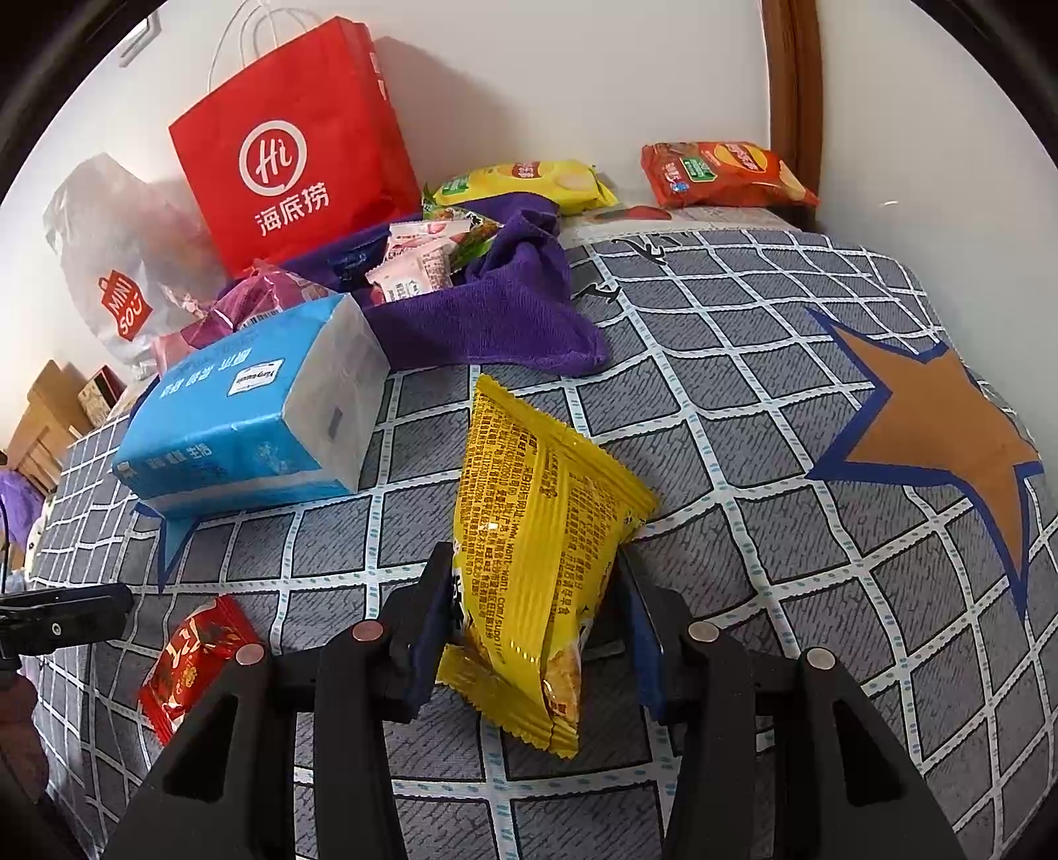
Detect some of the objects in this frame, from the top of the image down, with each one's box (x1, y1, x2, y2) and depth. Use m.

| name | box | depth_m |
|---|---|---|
| red snack packet | [641, 142, 819, 208] | 0.320 |
| purple cloth | [280, 193, 608, 376] | 0.180 |
| pink snack packet | [384, 220, 472, 261] | 0.258 |
| pink snack packet | [366, 237, 452, 304] | 0.228 |
| pink snack packet | [152, 261, 331, 376] | 0.219 |
| blue tissue pack | [112, 295, 389, 524] | 0.119 |

